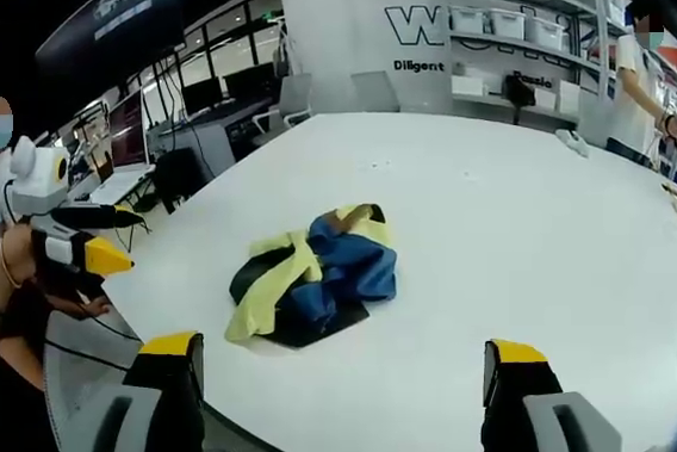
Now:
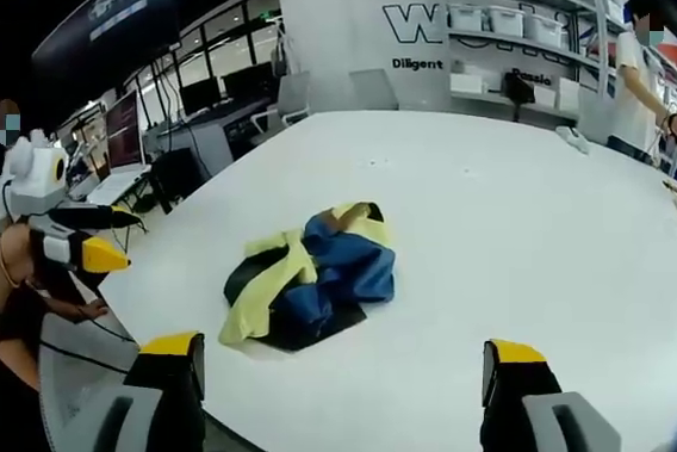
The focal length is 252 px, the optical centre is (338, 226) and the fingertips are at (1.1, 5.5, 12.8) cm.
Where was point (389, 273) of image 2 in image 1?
[391, 273]
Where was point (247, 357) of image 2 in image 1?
[252, 353]
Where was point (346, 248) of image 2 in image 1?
[349, 248]
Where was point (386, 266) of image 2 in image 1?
[388, 266]
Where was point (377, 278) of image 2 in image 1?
[379, 277]
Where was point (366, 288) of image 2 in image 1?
[369, 286]
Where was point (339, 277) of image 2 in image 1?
[343, 276]
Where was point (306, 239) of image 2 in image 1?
[311, 239]
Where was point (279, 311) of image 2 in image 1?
[285, 310]
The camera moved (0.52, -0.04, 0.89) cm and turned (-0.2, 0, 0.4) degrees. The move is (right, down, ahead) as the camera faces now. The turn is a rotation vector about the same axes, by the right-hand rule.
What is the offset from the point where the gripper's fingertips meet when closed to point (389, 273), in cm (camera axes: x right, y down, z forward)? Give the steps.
Same point in image 1: (391, 273)
Lens distortion: small
Without the rotation = (391, 273) rotated by (0.2, 0, -0.4) degrees = (391, 272)
Parallax in x = 391 - 389 = 2 px, too small to triangulate
Depth ~ 29.8 cm
Right of the camera ~ 6.1 cm
Down from the camera ~ 5.7 cm
From the fingertips = (right, down, depth) - fingertips = (6.1, 5.7, 29.8) - (1.1, 5.5, 12.8) = (5.0, 0.2, 17.0) cm
Would closing now pinch that exact spot? no
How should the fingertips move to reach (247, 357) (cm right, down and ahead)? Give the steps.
Same point in image 1: (252, 353)
Lens distortion: too large to triangulate
Depth ~ 25.4 cm
Right of the camera ~ -10.8 cm
Down from the camera ~ 15.4 cm
From the fingertips = (right, down, depth) - fingertips = (-10.8, 15.4, 25.4) - (1.1, 5.5, 12.8) = (-11.9, 9.9, 12.6) cm
Would closing now pinch that exact spot? no
